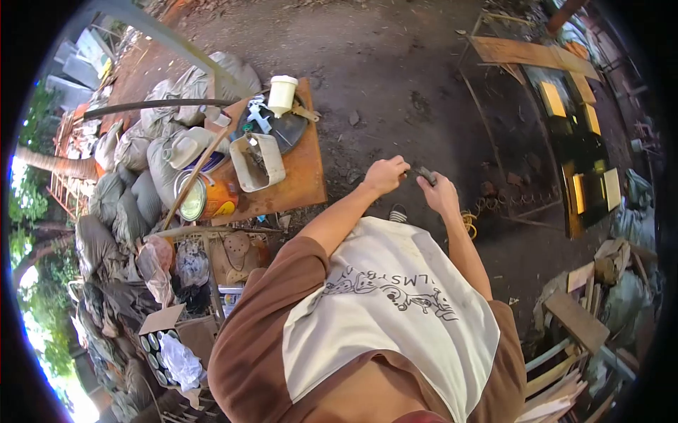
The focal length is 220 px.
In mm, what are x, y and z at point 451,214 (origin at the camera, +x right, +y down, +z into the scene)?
(242, -17, 432)

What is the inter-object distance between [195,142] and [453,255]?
0.840 m

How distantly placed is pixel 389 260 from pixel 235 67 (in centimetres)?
209.2

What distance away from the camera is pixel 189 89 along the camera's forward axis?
1393mm

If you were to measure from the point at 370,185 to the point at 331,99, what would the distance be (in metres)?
1.336

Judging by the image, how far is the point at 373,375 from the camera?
0.582 feet

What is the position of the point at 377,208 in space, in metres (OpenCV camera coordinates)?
(0.243, -0.086, 1.435)

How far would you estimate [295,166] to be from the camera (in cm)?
75.6

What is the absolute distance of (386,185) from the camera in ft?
1.746

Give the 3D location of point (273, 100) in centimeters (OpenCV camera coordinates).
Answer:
(-24.3, -43.9, 66.6)

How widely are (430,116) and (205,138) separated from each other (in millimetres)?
1475

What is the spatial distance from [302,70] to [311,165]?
1375mm

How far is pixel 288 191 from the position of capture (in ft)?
2.508

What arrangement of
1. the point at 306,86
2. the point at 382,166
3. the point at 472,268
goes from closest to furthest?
the point at 472,268 → the point at 382,166 → the point at 306,86

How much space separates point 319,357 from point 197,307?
0.698 meters

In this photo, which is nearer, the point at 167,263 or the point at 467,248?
the point at 467,248

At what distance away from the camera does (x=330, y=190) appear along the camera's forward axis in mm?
1537

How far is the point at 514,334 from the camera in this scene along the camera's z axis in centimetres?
24.6

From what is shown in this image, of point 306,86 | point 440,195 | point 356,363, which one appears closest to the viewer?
point 356,363

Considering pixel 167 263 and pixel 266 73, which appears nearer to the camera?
pixel 167 263

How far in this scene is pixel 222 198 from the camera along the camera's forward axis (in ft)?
2.271

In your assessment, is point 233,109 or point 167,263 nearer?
point 167,263

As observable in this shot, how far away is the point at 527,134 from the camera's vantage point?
1232 millimetres
